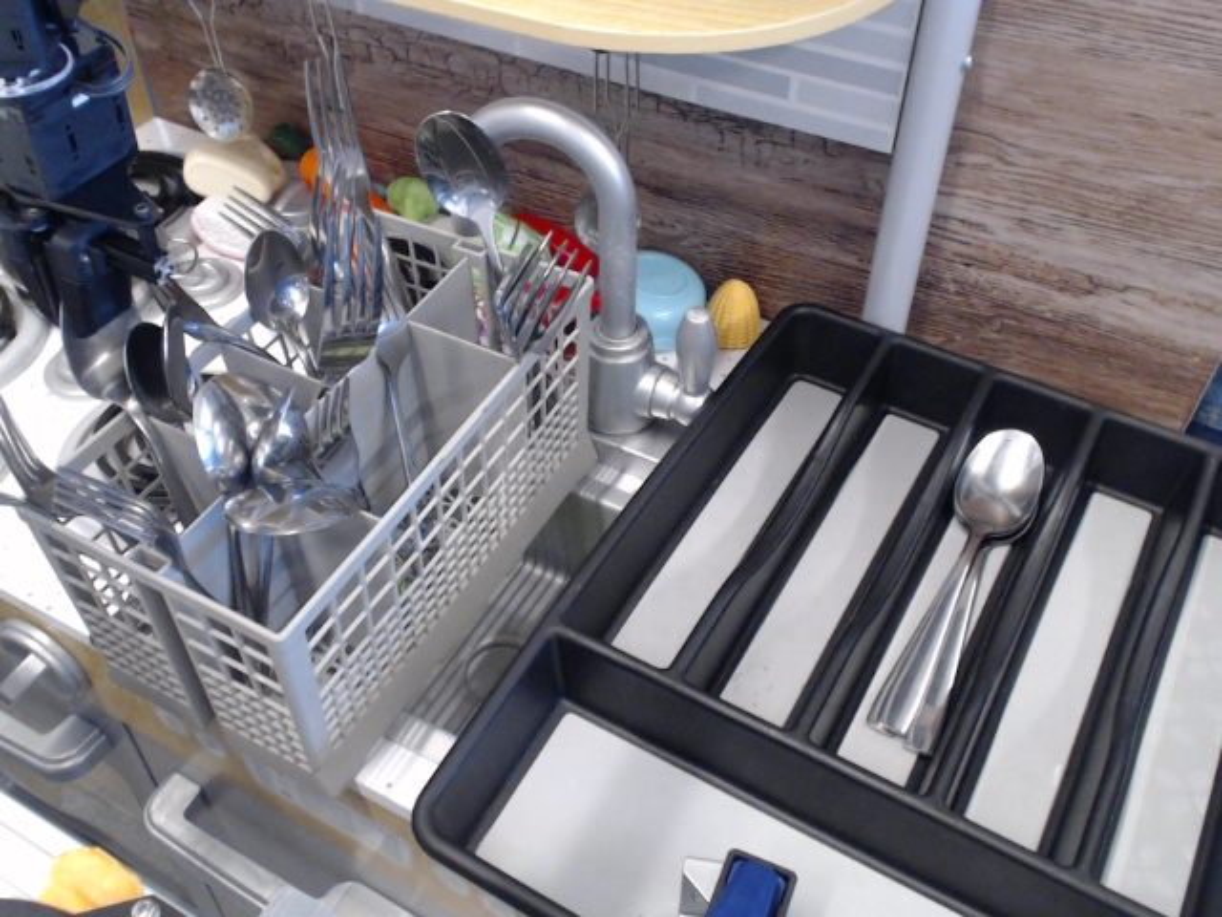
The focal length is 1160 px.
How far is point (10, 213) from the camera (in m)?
0.437
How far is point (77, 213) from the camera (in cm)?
43.0
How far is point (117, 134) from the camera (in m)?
0.435
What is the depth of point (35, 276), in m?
0.458
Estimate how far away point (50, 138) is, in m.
0.407
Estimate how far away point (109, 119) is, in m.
0.428
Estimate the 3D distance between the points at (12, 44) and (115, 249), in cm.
7.7
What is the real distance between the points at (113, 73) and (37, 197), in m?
0.053
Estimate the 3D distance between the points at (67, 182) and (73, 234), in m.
0.018
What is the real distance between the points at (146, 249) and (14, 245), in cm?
6.0
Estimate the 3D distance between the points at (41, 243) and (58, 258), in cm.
3.4
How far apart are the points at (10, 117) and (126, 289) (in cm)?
8.5
